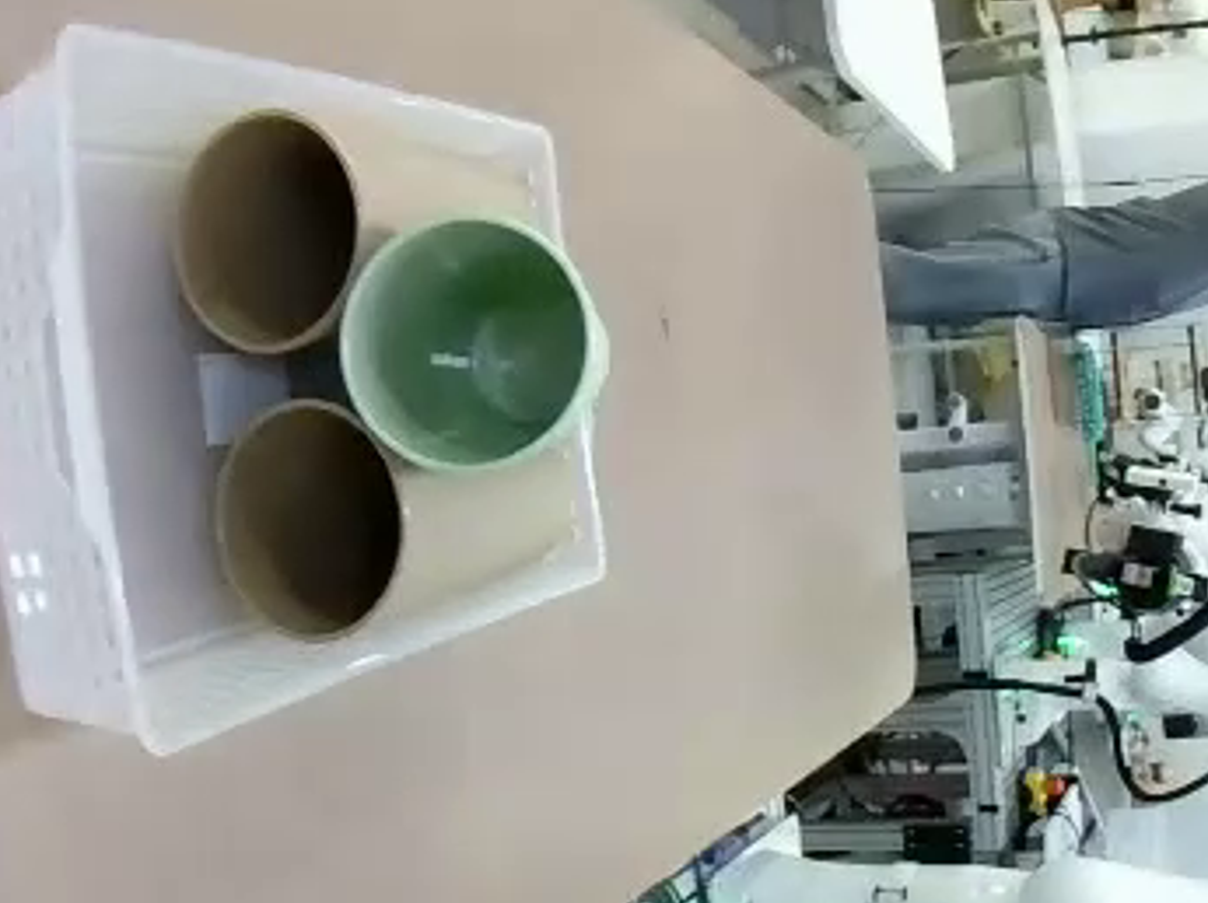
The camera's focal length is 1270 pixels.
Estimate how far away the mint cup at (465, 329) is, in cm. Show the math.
Actual size ≈ 8.6 cm
Opposite edges: (438, 221), (499, 466)
Size in pixels = sqrt((499 - 438)^2 + (466 - 221)^2) = 252 px
Depth = focal length * actual size / size in pixels = 1270 * 8.6 / 252 = 43.3 cm
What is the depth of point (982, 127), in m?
4.278
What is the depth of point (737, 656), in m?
0.896
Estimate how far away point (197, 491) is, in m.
0.437
